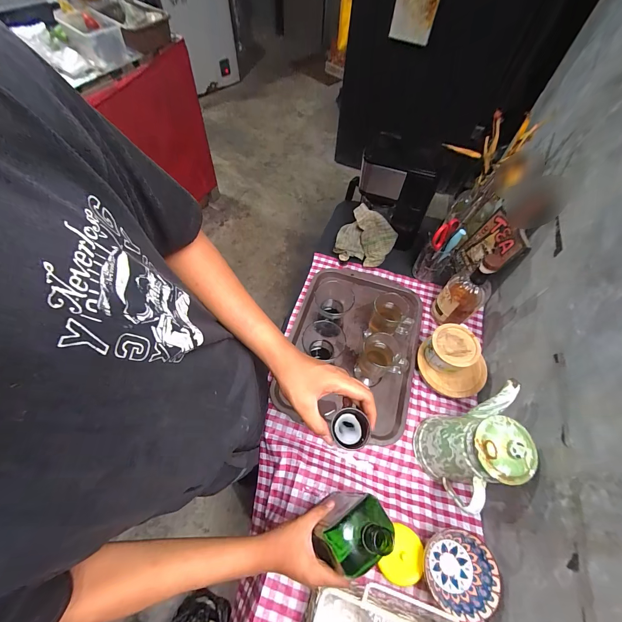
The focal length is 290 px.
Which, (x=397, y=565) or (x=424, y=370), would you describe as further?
(x=424, y=370)

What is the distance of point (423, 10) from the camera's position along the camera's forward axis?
170.8 centimetres

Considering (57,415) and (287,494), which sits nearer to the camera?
(57,415)

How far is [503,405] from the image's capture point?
20.03 inches

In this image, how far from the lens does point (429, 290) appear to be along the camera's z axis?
85.3cm

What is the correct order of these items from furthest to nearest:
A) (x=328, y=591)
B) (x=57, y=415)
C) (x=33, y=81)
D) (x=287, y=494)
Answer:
(x=287, y=494), (x=328, y=591), (x=57, y=415), (x=33, y=81)

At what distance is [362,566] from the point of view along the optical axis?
36.5 centimetres

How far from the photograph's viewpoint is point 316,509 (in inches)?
16.95

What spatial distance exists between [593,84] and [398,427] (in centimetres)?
85.8

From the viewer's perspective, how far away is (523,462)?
428 millimetres

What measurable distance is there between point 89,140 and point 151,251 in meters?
0.110

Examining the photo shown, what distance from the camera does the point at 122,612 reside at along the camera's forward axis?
0.336m

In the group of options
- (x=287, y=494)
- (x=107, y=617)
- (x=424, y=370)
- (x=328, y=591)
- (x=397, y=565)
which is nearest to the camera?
(x=107, y=617)

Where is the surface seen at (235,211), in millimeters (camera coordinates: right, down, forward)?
(-507, -672, 2007)

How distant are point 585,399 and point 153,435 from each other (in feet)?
1.775

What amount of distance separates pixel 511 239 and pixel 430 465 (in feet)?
1.832

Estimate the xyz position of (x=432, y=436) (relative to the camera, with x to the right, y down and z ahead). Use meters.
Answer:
(0.237, 0.242, 0.565)

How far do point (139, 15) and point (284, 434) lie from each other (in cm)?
150.7

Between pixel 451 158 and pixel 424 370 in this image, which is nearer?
pixel 424 370

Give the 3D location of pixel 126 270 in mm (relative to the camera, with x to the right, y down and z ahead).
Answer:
(-123, -27, 199)

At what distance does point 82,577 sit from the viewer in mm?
330

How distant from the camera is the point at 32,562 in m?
0.192

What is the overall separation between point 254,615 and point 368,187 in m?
0.911
